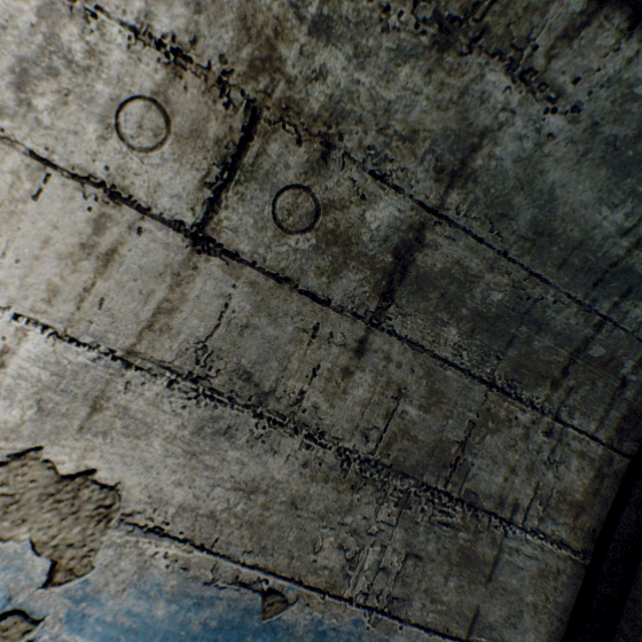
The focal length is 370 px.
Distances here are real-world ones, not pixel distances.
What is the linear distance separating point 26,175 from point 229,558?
996 millimetres

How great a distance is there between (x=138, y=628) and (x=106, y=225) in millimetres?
929

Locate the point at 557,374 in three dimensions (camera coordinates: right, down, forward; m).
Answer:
(0.68, 0.15, 1.07)

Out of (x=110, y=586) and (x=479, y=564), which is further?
(x=479, y=564)

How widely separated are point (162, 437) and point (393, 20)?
40.8 inches

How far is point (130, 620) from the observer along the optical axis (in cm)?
84

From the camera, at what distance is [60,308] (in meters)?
0.82

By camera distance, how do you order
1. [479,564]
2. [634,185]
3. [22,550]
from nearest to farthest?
1. [22,550]
2. [634,185]
3. [479,564]

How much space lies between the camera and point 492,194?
2.99 ft

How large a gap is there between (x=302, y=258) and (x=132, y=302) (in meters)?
0.41

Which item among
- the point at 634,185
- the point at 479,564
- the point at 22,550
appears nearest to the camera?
the point at 22,550

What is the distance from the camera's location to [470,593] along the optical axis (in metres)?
1.04

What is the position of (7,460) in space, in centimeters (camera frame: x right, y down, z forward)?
(-68, 30, 79)

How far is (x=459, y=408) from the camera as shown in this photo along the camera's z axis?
1.03m

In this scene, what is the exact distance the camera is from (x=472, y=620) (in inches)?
40.9

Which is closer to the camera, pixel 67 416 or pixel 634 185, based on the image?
pixel 67 416

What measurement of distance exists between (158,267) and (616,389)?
1329 millimetres

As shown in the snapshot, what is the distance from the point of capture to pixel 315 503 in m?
0.94

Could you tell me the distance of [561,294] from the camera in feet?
3.32

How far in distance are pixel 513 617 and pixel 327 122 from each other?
1.44m

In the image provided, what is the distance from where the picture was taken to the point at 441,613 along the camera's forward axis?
1019 millimetres

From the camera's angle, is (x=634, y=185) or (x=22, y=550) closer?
(x=22, y=550)

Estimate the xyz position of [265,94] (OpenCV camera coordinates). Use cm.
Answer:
(-13, -51, 82)
